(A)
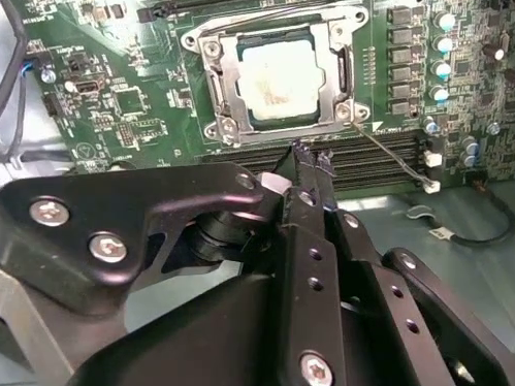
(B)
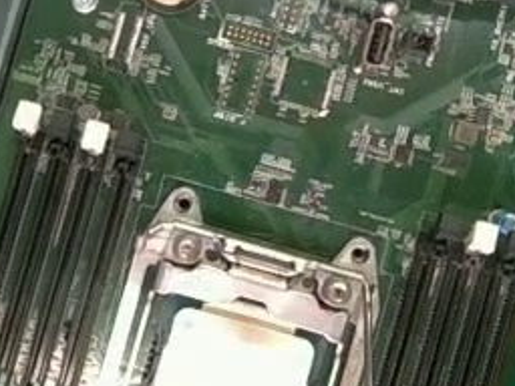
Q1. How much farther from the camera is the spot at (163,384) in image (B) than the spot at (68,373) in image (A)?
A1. 17.4 centimetres

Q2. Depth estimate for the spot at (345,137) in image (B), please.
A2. 24.6 centimetres

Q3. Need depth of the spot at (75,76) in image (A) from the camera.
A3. 24.3 centimetres

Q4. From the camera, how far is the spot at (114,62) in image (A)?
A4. 23.7 centimetres

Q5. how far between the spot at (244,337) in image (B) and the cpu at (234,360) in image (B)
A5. 0.8 centimetres

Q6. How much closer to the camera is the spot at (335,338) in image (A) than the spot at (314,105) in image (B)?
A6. 17.5 centimetres

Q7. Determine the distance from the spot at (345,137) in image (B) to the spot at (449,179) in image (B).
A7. 3.4 centimetres

